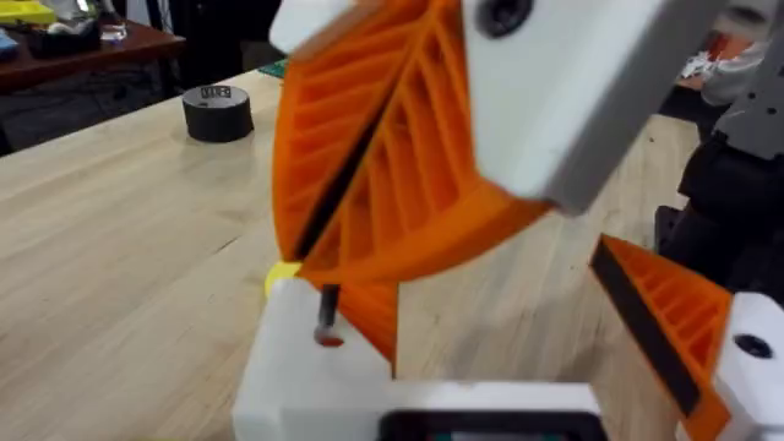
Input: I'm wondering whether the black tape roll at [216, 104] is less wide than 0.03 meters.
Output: no
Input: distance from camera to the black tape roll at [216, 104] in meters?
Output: 0.575
